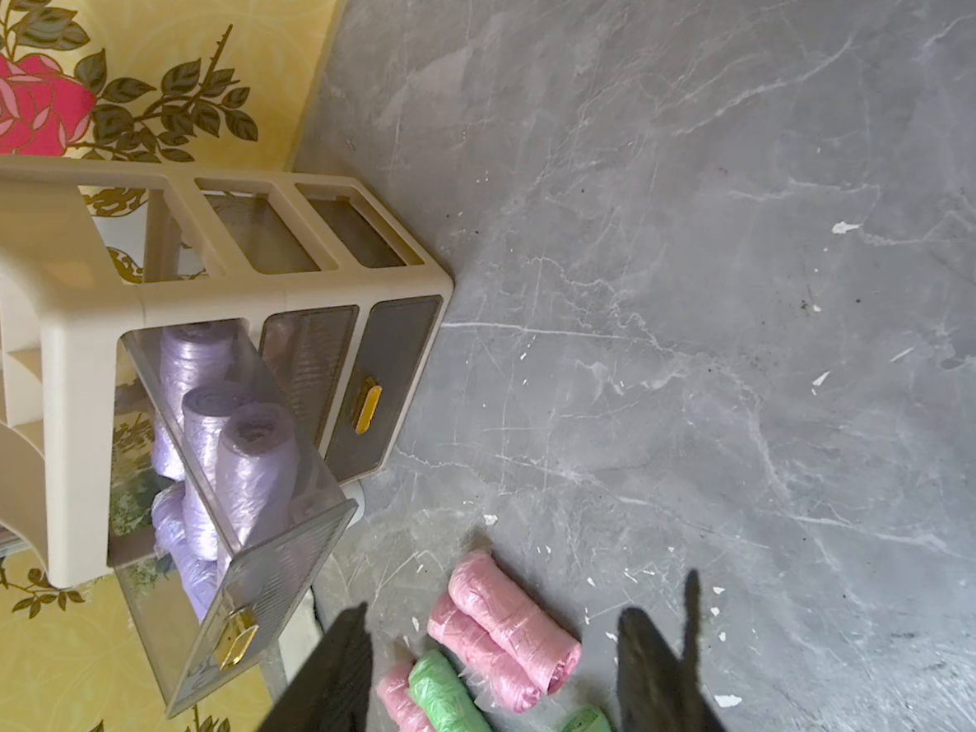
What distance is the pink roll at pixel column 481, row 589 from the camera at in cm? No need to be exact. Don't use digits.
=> Forty-one centimetres
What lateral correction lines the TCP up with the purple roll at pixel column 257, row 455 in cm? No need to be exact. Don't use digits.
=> Left eleven centimetres
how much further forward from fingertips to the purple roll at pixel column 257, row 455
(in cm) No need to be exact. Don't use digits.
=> Fifteen centimetres
